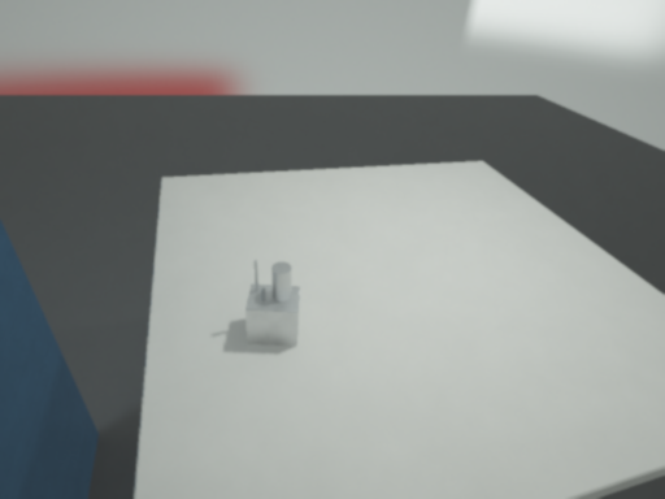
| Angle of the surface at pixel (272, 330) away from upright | 0° |
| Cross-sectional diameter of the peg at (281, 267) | 0.026 meters |
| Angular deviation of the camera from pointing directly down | 54° |
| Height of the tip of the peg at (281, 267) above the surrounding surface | 0.046 meters |
